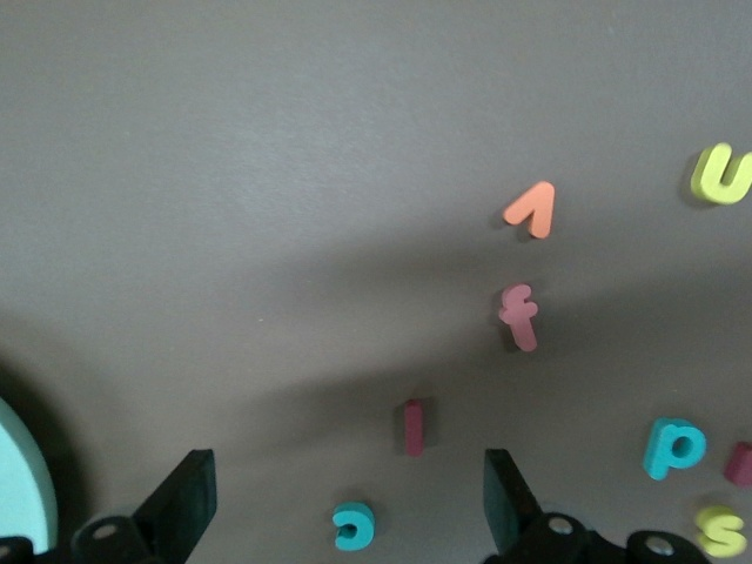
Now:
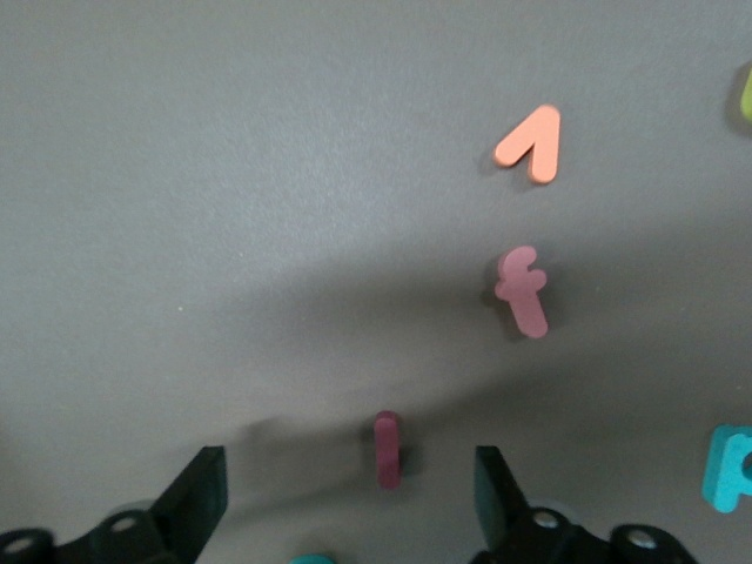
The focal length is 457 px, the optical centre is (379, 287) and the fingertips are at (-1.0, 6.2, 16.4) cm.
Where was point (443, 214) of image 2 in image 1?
[462, 255]
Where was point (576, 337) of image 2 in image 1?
[557, 351]
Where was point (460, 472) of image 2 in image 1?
[466, 446]
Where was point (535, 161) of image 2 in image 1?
[534, 222]
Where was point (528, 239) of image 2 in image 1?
[525, 277]
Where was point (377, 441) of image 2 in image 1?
[406, 423]
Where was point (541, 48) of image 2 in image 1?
[542, 136]
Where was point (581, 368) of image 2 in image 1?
[559, 374]
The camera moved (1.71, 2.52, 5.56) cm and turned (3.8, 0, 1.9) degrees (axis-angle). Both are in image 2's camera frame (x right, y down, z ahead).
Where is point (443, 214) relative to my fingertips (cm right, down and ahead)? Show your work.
Match in image 1: (462, 255)
Lens distortion: small
With the camera's turn undone = (462, 255) rotated by (-3.8, 0, -1.9) degrees = (461, 283)
Disparity in y = 283 − 214 = 69 px
Pixels from centre = 283 − 287 = -4 px
Depth = (focal length × move down − pixels from centre × move ahead) ÷ disparity = (457 × 2.52 − (-4) × 5.56) ÷ 69 = (1151.64 − (-22.24)) ÷ 69 = 1173.88 ÷ 69 = 17.0 cm
Right of the camera = (x − centre x) × depth ÷ focal length = (443 − 379) × 17.0 ÷ 457 = 2.4 cm
Down from the camera = (y − centre y) × depth ÷ focal length = (214 − 287) × 17.0 ÷ 457 = -2.7 cm
From the fingertips = (right, down, depth) − fingertips = (2.4, -2.7, 17.0) − (-1.0, 6.2, 16.4) = (3.4, -8.9, 0.6) cm
Would closing now pinch that exact spot? no
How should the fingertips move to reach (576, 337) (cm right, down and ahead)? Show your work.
Match in image 1: (557, 351)
Lens distortion: small
With the camera's turn undone = (557, 351) rotated by (-3.8, 0, -1.9) degrees = (562, 376)
Disparity in y = 376 − 337 = 39 px
Pixels from centre = 376 − 287 = 89 px
Depth = (focal length × move down − pixels from centre × move ahead) ÷ disparity = (457 × 2.52 − 89 × 5.56) ÷ 39 = (1151.64 − 494.84) ÷ 39 = 656.8 ÷ 39 = 16.8 cm
Right of the camera = (x − centre x) × depth ÷ focal length = (576 − 379) × 16.8 ÷ 457 = 7.2 cm
Down from the camera = (y − centre y) × depth ÷ focal length = (337 − 287) × 16.8 ÷ 457 = 1.8 cm
From the fingertips = (right, down, depth) − fingertips = (7.2, 1.8, 16.8) − (-1.0, 6.2, 16.4) = (8.2, -4.4, 0.4) cm
Would closing now pinch that exact spot? no
